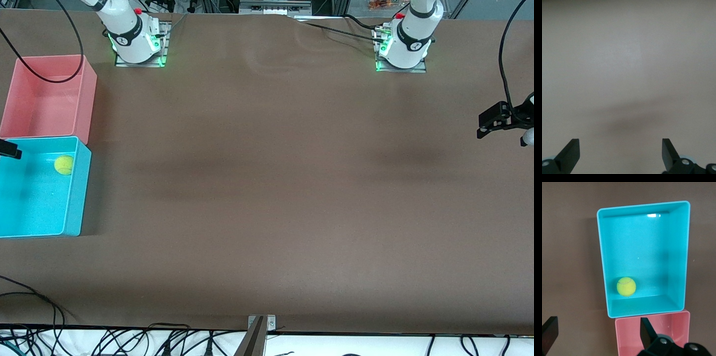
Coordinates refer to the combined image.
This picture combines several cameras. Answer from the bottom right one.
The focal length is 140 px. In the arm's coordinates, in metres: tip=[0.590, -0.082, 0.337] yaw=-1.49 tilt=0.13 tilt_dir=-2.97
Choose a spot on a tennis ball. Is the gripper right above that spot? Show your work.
Tennis ball: at (626, 286)
Going straight down, the gripper lands at: (603, 270)
Error right in the image ≈ 0.072 m
Error up in the image ≈ -0.069 m
Image right, in the arm's axes = (cos(yaw), sin(yaw)) = (cos(-1.49), sin(-1.49)) = (0.081, -0.997)
Image up, in the arm's axes = (-sin(yaw), cos(yaw)) = (0.997, 0.081)
Move = error right × image right + error up × image up = 0.072 × (0.081, -0.997) + (-0.069) × (0.997, 0.081) = (-0.063, -0.077) m
New position = tip + move = (0.590, -0.082) + (-0.063, -0.077) = (0.527, -0.159) m
Distance to move = √((-0.063)² + (-0.077)²) = 0.099 m
Lined up (within 0.02 m)? 0.099 ≥ 0.02, so no
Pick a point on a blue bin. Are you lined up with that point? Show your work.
Blue bin: at (645, 247)
Going straight down, the gripper lands at: (603, 270)
Error right in the image ≈ 0.143 m
Error up in the image ≈ 0.054 m
Image right, in the arm's axes = (cos(yaw), sin(yaw)) = (cos(-1.49), sin(-1.49)) = (0.081, -0.997)
Image up, in the arm's axes = (-sin(yaw), cos(yaw)) = (0.997, 0.081)
Move = error right × image right + error up × image up = 0.143 × (0.081, -0.997) + 0.054 × (0.997, 0.081) = (0.065, -0.138) m
New position = tip + move = (0.590, -0.082) + (0.065, -0.138) = (0.655, -0.220) m
Distance to move = √(0.065² + (-0.138)²) = 0.153 m
Lined up (within 0.02 m)? 0.153 ≥ 0.02, so no
